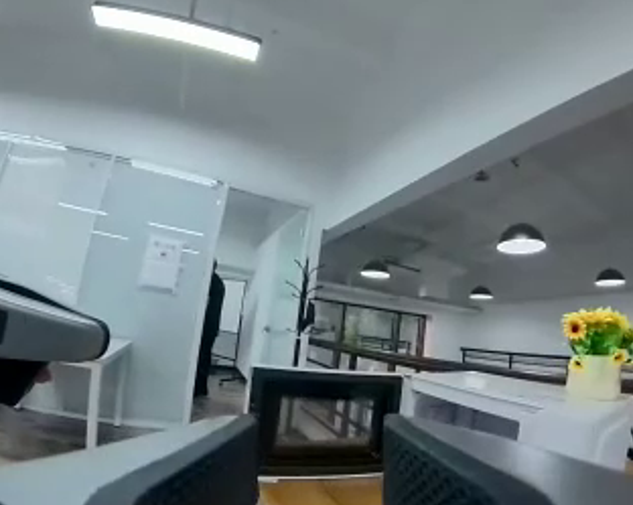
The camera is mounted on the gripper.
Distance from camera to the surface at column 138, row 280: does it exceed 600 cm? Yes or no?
No
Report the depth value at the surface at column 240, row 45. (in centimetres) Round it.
About 170 cm
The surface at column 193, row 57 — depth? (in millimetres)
About 2379 mm
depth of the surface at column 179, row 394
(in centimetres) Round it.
About 234 cm
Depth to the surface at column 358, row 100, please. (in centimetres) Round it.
About 286 cm
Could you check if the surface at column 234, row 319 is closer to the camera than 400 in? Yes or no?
Yes
